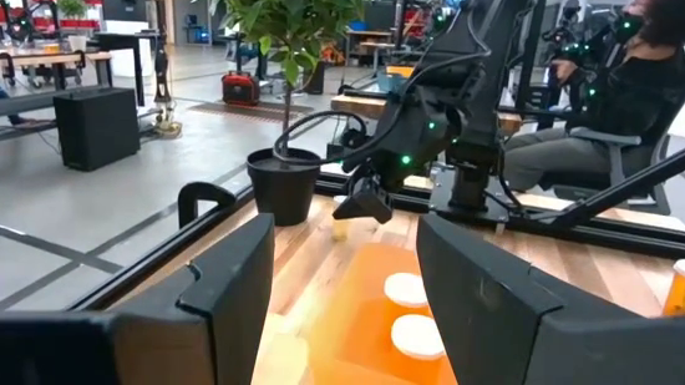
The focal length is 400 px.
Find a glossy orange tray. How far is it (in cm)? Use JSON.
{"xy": [345, 337], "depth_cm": 39.3}
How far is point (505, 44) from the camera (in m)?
0.508
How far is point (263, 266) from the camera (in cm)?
9.0
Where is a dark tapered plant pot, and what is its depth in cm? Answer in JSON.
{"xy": [282, 181], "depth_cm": 61.3}
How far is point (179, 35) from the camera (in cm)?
539.9
